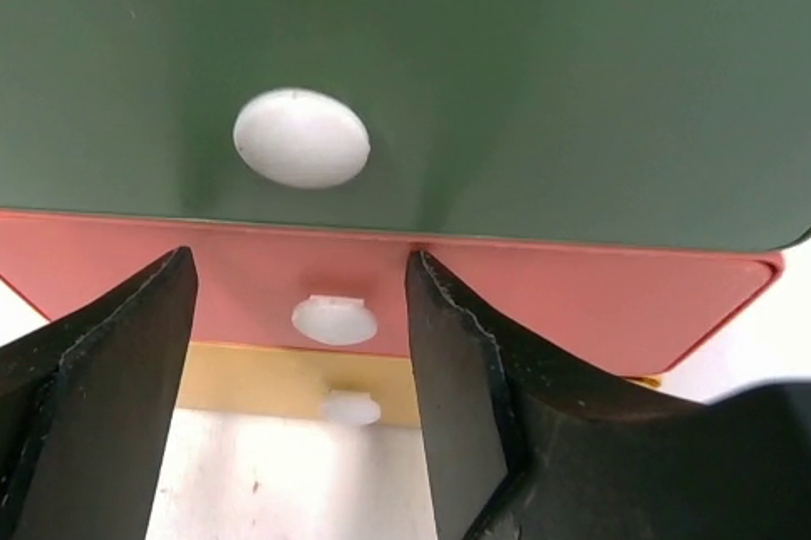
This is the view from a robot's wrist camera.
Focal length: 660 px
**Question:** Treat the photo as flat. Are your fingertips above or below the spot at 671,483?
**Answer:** Above.

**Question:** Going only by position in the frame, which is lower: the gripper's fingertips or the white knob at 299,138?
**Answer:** The gripper's fingertips.

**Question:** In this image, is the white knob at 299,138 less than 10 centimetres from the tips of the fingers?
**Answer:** Yes.

